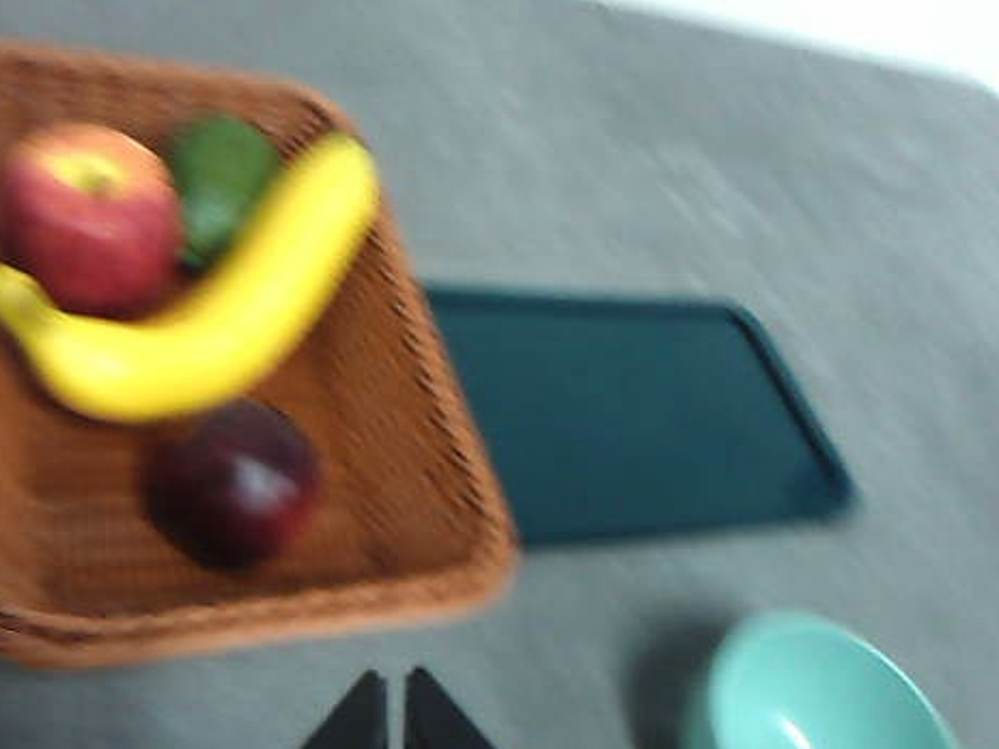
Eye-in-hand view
Q1. The red apple at (91, 214): left or right of the hand?
A1. The answer is left.

Q2. The green fruit at (224, 175): left or right of the hand?
A2. The answer is left.

Q3. The plum at (233, 483): left or right of the hand?
A3. The answer is left.

Q4. The banana at (212, 302): left or right of the hand?
A4. The answer is left.

Q5. The dark tray at (618, 418): left or right of the hand?
A5. The answer is right.

Q6. distance from camera to the red apple at (91, 214)?
A6. The camera is 0.365 m from the red apple at (91, 214).

Q7. In the gripper's frame of reference, is the green fruit at (224, 175) up or down from the jaws' axis, and how much?
A7. Should be 0.040 m up.

Q8. gripper cam: up or down to line up with the red apple at (91, 214)?
A8. It has to go up to point at the red apple at (91, 214).

